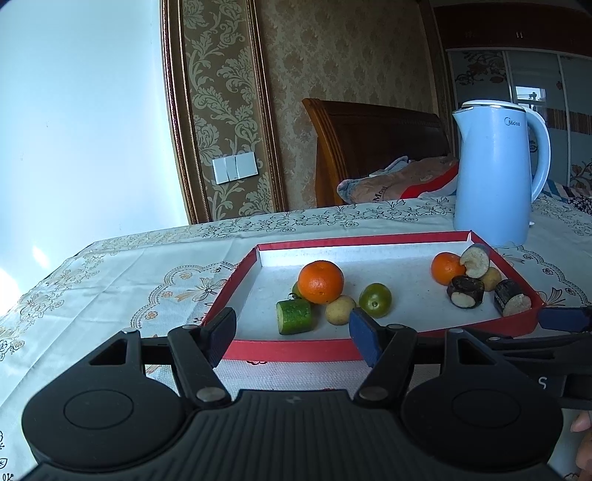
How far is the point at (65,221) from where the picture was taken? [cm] 67.4 cm
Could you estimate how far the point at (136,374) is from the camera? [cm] 6.1 cm
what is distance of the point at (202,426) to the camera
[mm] 47 mm
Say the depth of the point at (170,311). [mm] 318 mm
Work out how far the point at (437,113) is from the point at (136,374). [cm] 297.5 cm
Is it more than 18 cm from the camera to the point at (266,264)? yes
